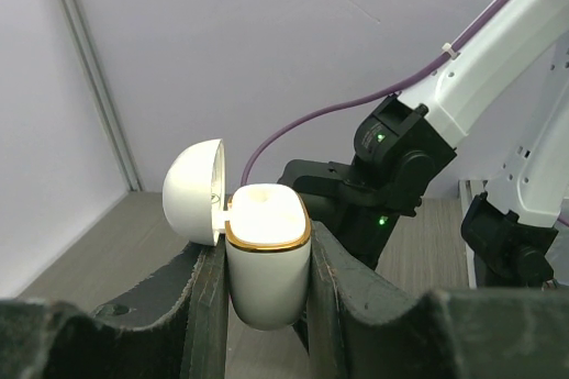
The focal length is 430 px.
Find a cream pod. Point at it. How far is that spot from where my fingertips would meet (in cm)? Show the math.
Where the fingertips would meet: at (268, 228), depth ≈ 14.9 cm
Cream pod: at (266, 223), depth ≈ 11.6 cm
Ahead = object depth - fingertip depth = 11.6 - 14.9 = -3.3 cm
Right of the fingertips ≈ 0.0 cm
Down from the fingertips ≈ -0.5 cm
Straight-line distance = √(ahead² + right² + down²) = √((-3.3)² + 0.0² + (-0.5)²) = 3.3 cm
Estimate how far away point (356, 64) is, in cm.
75.3
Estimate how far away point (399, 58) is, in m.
0.728
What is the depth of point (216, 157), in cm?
12.0
